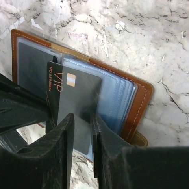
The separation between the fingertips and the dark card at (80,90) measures 2.3 centimetres.
